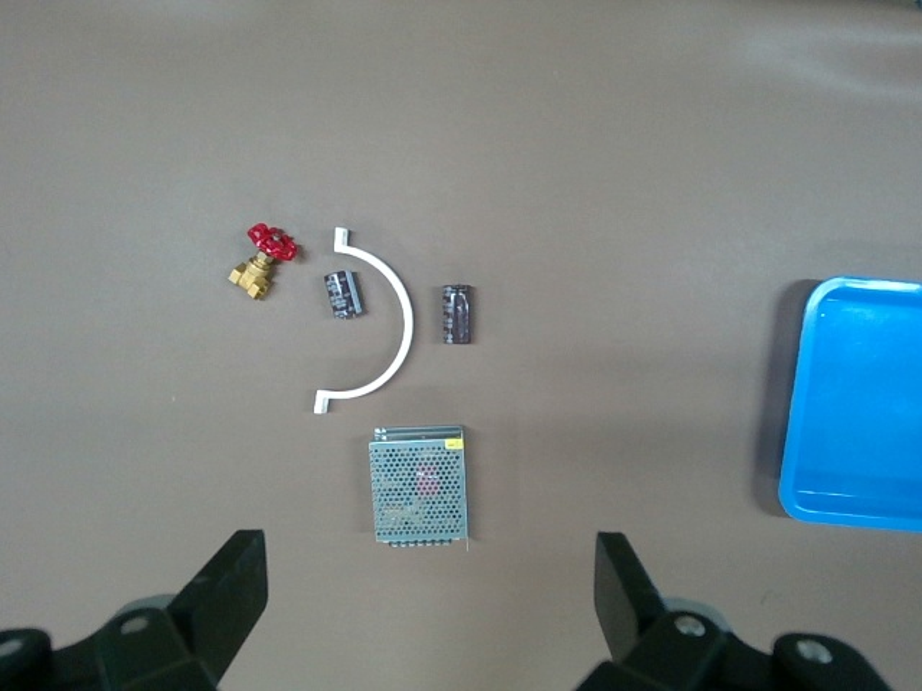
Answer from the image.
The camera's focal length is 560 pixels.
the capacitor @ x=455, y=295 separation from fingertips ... 0.44m.
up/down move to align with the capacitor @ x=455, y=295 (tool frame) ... 0.08m up.
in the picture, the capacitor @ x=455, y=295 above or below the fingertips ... Above.
